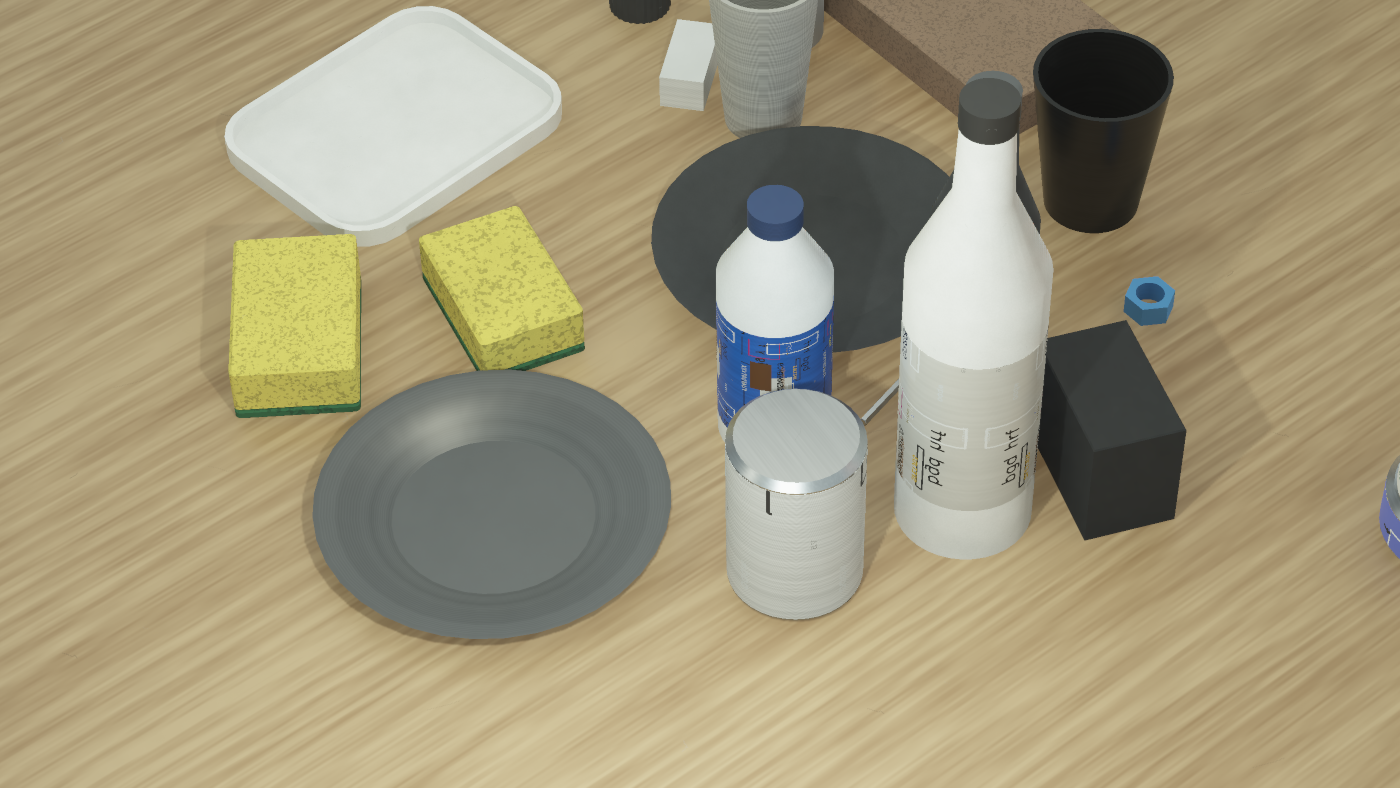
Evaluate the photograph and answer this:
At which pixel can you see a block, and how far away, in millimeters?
(688,66), 2056 millimeters

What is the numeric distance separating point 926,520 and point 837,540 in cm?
7.7

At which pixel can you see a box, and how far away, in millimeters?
(1109,431), 1775 millimeters

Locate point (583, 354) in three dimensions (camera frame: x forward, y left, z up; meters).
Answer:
(1.921, 0.067, 0.023)

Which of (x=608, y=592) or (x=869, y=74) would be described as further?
(x=869, y=74)

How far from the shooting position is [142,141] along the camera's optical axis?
80.73 inches

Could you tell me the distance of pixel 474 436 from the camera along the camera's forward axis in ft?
6.137

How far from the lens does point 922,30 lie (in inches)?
81.26

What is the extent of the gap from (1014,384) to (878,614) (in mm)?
156

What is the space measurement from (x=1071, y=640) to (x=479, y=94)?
55.0cm

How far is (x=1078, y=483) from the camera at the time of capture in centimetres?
180.5

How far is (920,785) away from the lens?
1708mm

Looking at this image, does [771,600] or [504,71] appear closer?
[771,600]

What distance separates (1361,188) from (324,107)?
2.089 feet

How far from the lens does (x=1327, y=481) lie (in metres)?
1.846

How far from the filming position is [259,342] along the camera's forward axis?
73.95 inches

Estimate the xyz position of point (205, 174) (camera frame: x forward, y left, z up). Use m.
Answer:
(2.029, 0.301, 0.134)

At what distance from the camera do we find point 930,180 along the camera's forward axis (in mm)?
1989
